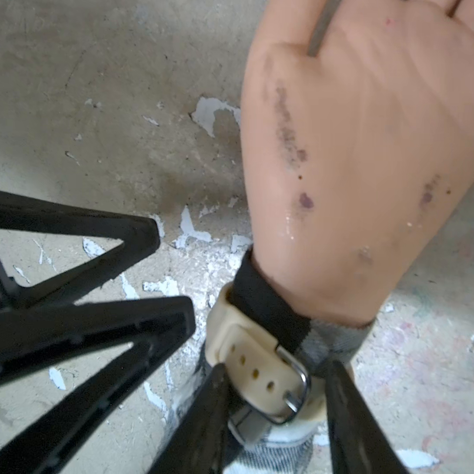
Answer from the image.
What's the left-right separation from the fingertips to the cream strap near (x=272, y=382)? 1 mm left
